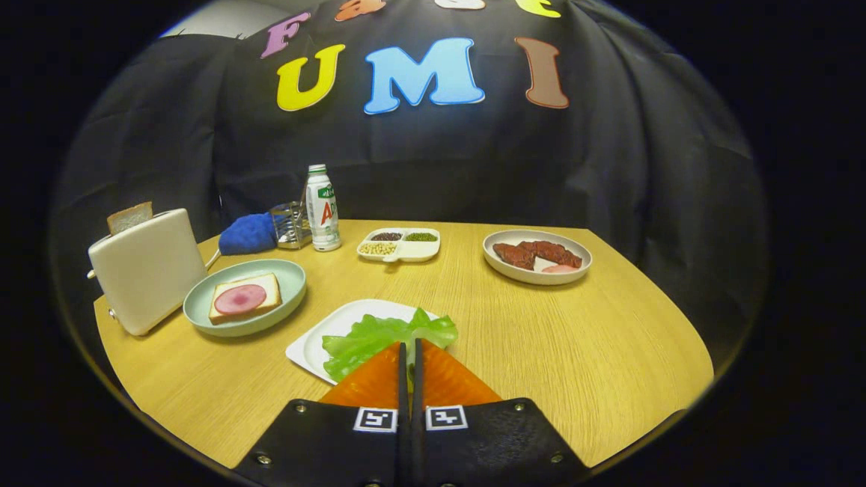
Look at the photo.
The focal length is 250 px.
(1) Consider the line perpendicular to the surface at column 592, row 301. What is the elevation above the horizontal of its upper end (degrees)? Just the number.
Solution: 90
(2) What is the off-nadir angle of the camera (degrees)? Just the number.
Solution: 70
